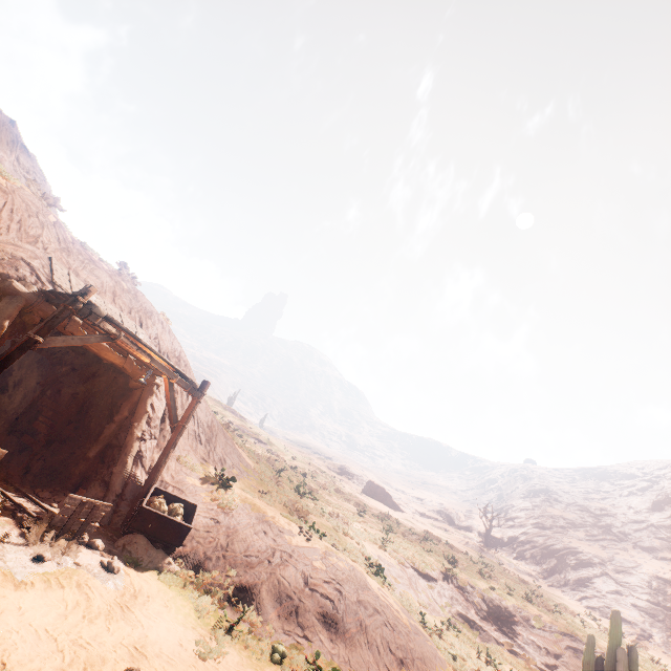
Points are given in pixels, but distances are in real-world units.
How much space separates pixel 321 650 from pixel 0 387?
17305mm

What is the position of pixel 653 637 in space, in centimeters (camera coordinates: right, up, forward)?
(2868, -2726, 3023)

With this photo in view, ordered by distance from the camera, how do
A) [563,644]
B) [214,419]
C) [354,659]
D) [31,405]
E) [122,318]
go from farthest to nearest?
[563,644] > [214,419] > [31,405] > [122,318] > [354,659]

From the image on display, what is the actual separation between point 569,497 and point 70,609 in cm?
8188

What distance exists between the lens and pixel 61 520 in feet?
23.0

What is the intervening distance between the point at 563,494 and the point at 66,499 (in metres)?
82.7

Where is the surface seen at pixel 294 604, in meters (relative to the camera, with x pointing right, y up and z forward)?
(-1.12, -7.26, 9.06)

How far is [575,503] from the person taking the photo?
6231cm

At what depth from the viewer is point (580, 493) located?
6738 cm

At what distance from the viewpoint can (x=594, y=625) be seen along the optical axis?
27703 mm

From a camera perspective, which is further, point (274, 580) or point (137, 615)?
point (274, 580)

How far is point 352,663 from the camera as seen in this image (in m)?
8.53

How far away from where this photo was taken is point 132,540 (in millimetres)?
8641

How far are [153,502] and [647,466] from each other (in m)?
101

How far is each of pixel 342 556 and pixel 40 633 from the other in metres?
8.58

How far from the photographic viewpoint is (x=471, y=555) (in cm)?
3684

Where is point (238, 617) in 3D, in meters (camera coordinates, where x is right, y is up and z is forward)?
(-2.42, -7.03, 8.38)

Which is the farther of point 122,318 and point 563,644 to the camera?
point 563,644

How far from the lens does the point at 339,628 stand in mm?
9078

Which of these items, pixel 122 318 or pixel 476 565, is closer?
pixel 122 318

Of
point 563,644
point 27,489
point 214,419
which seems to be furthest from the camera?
point 563,644

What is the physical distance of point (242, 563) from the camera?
377 inches

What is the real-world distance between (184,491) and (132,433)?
104 inches
